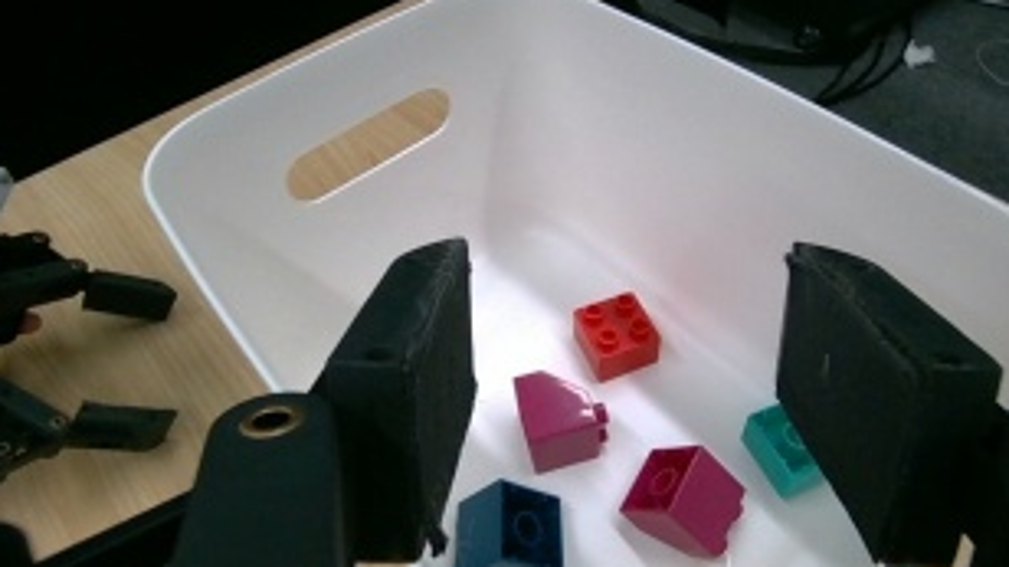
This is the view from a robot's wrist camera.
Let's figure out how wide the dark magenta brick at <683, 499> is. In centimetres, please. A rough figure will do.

It's about 4 centimetres across.

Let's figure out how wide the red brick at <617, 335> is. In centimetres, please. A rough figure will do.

It's about 4 centimetres across.

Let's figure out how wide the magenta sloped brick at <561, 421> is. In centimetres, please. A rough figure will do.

It's about 3 centimetres across.

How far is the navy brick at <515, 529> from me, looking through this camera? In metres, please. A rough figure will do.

I'd say 0.27 metres.

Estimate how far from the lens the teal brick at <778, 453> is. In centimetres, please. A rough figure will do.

It's 29 centimetres away.

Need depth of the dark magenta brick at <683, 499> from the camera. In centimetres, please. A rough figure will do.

27 centimetres from the camera.

